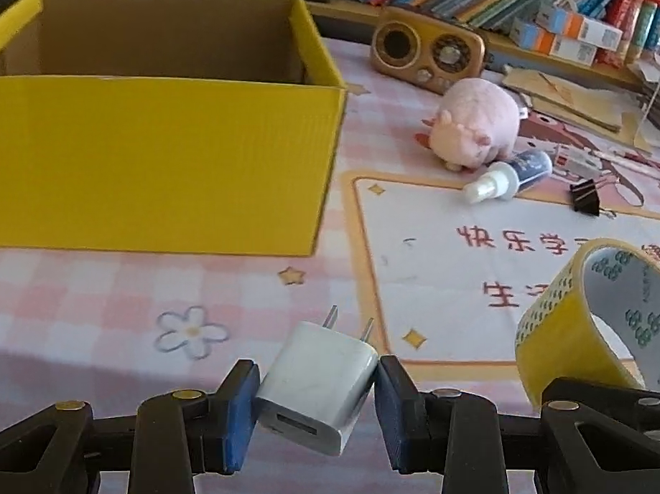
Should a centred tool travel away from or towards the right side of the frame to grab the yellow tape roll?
Towards

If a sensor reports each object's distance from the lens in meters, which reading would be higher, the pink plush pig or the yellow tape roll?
The pink plush pig

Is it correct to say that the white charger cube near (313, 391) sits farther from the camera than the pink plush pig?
No

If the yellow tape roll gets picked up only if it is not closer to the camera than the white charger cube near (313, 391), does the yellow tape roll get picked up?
Yes

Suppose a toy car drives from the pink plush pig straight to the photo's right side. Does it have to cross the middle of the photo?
No

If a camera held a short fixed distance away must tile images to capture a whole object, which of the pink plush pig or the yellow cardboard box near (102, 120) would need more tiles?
The yellow cardboard box

